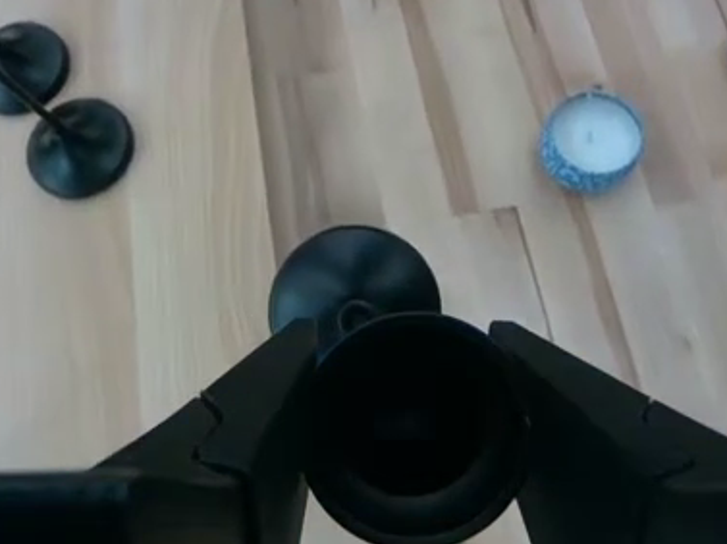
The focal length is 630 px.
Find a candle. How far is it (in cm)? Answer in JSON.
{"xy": [594, 128], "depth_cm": 39.7}
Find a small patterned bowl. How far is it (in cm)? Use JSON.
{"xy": [589, 182], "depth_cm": 39.4}
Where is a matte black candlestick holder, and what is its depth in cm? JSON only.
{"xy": [80, 153], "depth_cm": 38.4}
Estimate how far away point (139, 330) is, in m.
0.364
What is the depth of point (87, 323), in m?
0.368
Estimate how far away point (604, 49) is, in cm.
44.7
